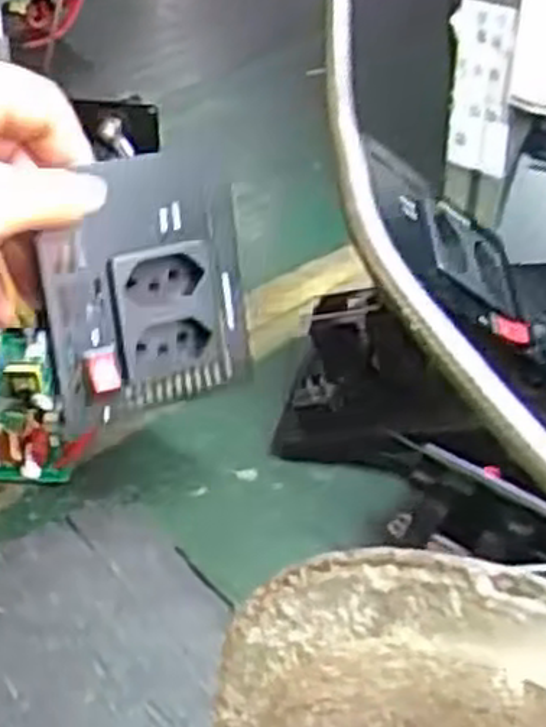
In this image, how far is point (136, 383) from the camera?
1.350 ft

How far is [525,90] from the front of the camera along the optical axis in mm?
541

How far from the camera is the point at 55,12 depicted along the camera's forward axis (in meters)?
0.923

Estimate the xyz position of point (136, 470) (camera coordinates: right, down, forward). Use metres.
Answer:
(-0.063, 0.049, 0.472)

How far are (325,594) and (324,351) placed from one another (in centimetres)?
26.9

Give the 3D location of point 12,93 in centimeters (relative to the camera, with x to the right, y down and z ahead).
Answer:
(-9.0, -9.3, 35.2)

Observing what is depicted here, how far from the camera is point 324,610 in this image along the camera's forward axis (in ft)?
0.714

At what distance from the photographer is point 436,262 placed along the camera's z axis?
432 millimetres

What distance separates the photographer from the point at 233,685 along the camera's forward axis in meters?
0.257

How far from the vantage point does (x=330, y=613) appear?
21.7 cm

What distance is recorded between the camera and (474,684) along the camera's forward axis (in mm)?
277

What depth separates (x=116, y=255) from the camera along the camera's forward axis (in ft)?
1.298

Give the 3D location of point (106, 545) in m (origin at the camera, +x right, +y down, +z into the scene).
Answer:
(-0.069, 0.075, 0.426)
